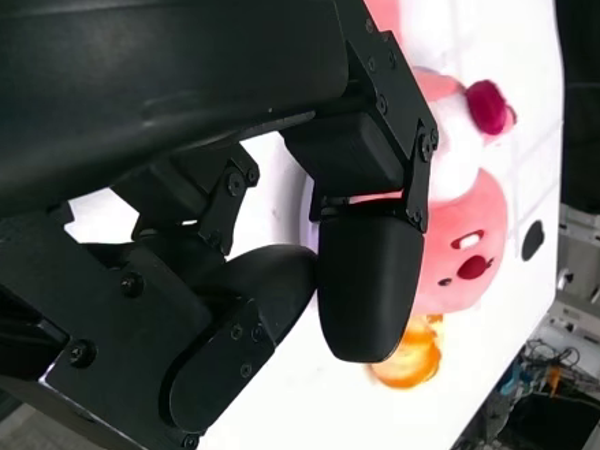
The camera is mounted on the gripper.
**Does the point at 459,115 lie beyond 20 centimetres of the camera? True or false?**
True

**If I'm looking through this camera, how far away is the point at 130,413? [centimeters]**
8.5 centimetres

**Estimate how far from the lens the point at 351,153 is. [centimeters]**
12.6 centimetres

**Quick one: the point at 85,200 or the point at 550,276, which is farther out from the camera?**
The point at 550,276

**Can you tell how far the point at 398,118 is from the camera? [centimeters]**
13.0 centimetres

**Distance between the point at 193,245 and the point at 351,153 please
[centimeters]**
4.1 centimetres

